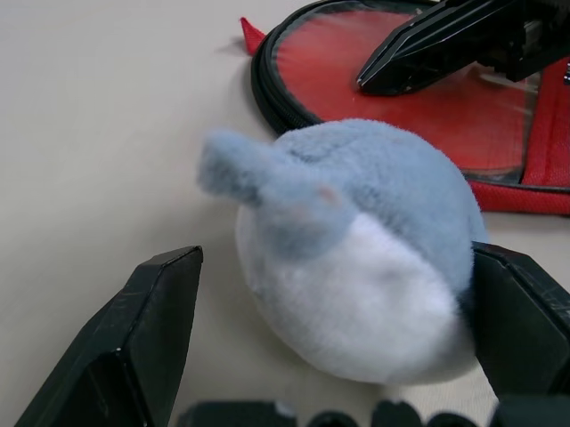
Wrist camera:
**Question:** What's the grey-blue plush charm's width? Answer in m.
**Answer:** 0.057 m

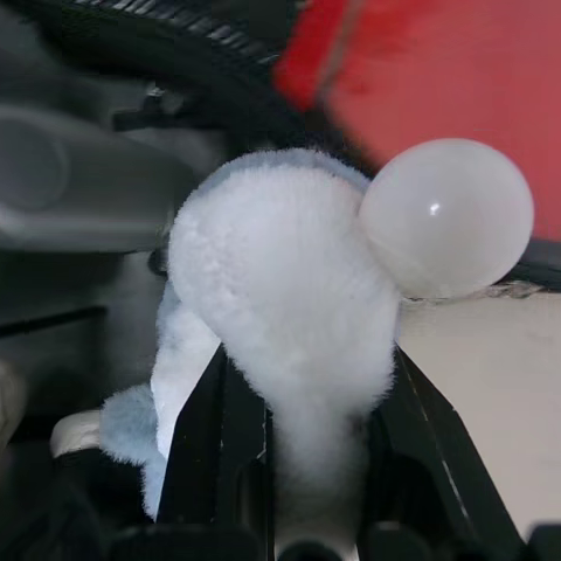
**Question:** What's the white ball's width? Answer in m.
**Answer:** 0.023 m

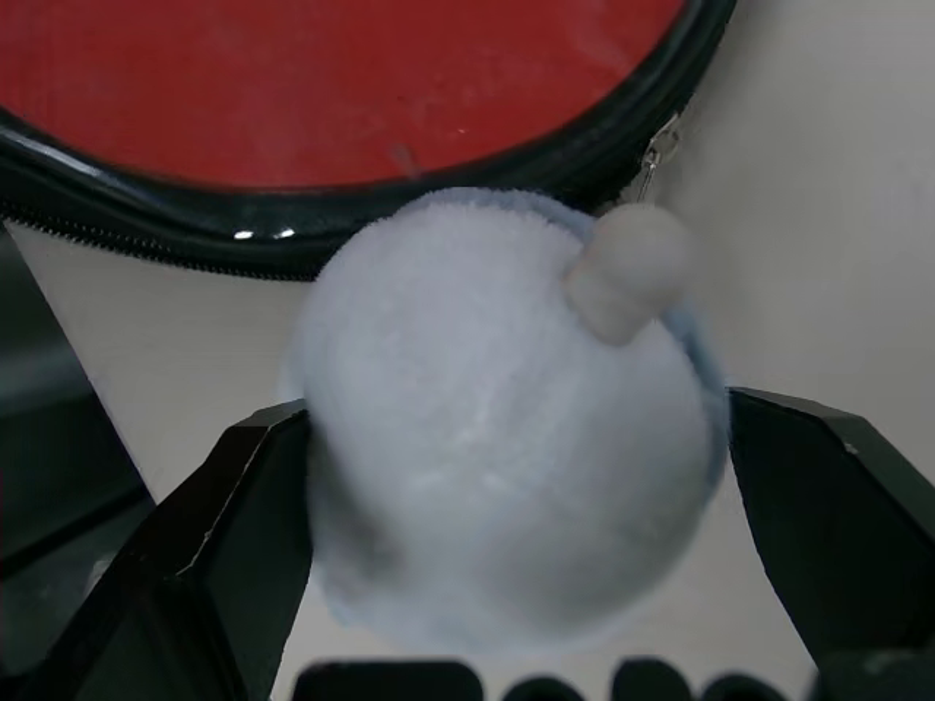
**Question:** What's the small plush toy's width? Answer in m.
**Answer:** 0.066 m

